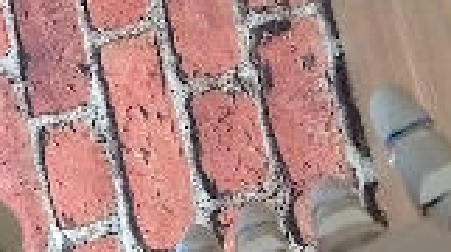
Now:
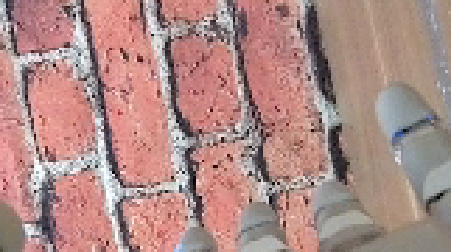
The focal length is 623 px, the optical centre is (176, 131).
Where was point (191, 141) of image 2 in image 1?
[217, 202]
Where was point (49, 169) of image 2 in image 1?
[67, 236]
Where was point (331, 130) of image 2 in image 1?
[368, 186]
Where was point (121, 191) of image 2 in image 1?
out of view
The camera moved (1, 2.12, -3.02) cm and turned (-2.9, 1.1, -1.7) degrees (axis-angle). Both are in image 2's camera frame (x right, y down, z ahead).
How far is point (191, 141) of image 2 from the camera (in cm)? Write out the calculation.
Same point in image 1: (217, 202)
Lens distortion: small, but non-square pixels can throw off triangulation
Depth ≈ 58.0 cm
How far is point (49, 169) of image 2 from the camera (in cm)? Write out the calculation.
Same point in image 1: (67, 236)
Lens distortion: small, but non-square pixels can throw off triangulation
Depth ≈ 59.1 cm
